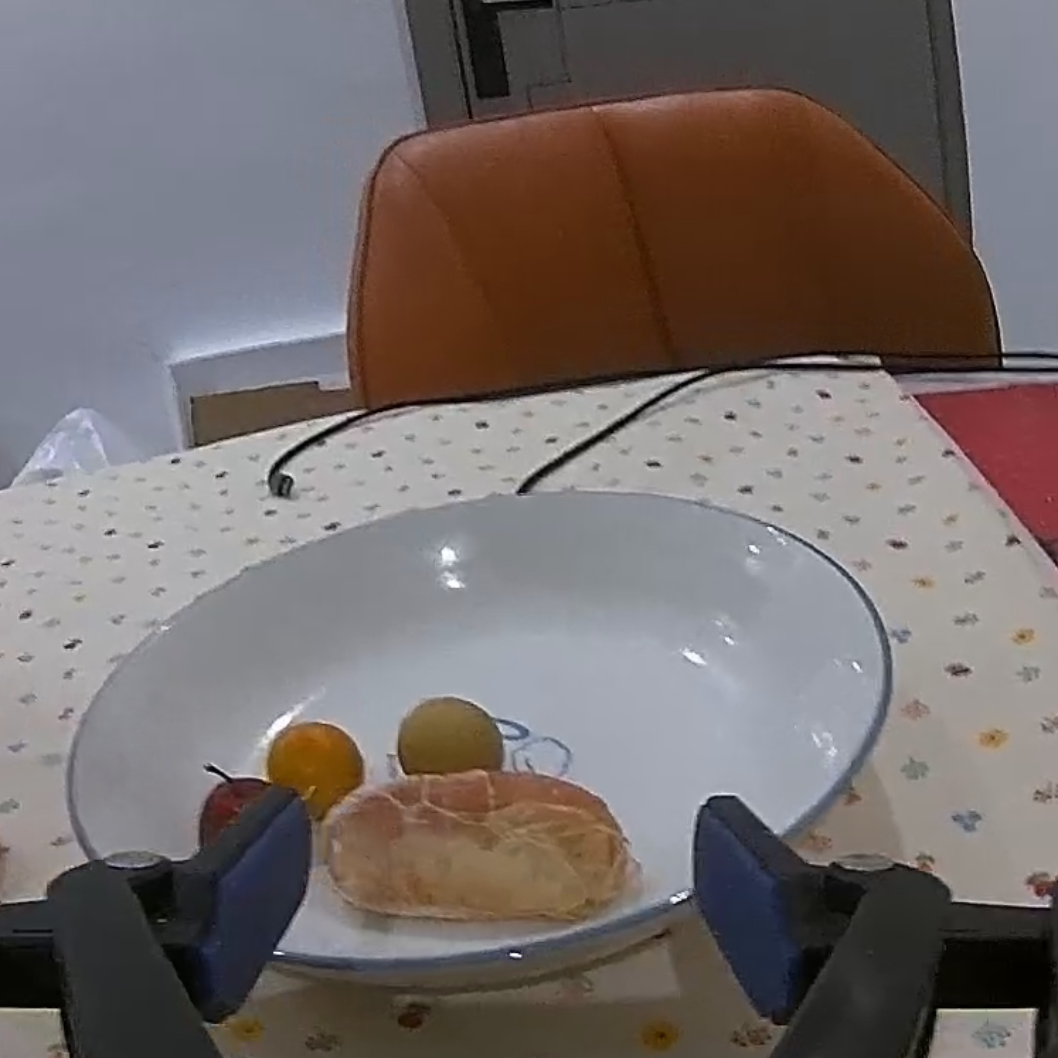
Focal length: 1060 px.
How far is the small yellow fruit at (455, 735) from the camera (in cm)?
26.0
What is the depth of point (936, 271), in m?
0.695
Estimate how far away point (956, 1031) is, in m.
0.177
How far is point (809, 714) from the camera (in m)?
0.246
